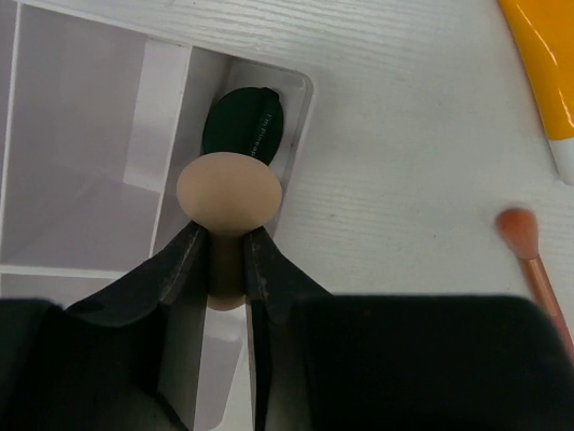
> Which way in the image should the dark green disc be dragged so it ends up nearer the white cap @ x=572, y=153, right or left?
right
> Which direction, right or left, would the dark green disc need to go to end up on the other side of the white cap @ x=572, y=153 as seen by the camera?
right
